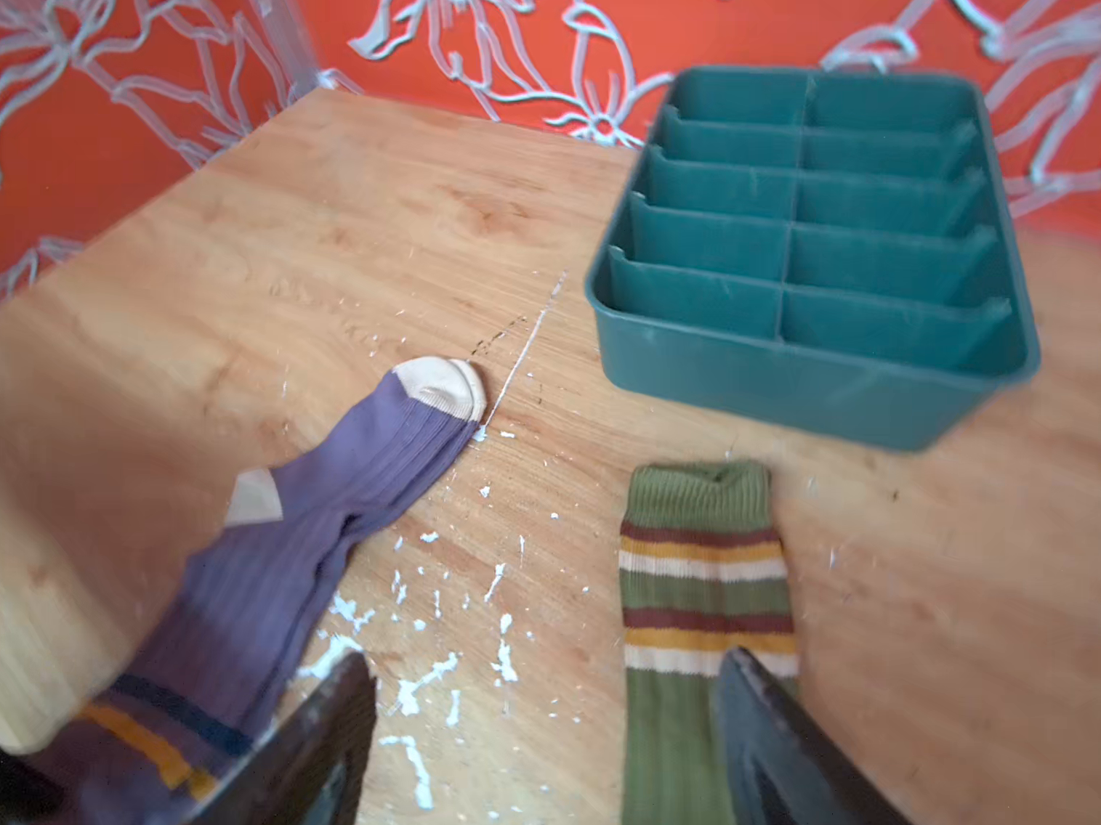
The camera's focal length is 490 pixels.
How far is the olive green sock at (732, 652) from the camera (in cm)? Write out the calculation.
True span ≈ 8.7 cm
Edges: (623, 653), (798, 652)
Span in pixels = √((798 - 623)² + (653 - 652)²) = 175 px
Depth = focal length · true span / span in pixels = 490 · 8.7 / 175 = 24.4 cm
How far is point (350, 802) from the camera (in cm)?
8.3
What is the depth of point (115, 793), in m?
0.229
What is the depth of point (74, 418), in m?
0.415
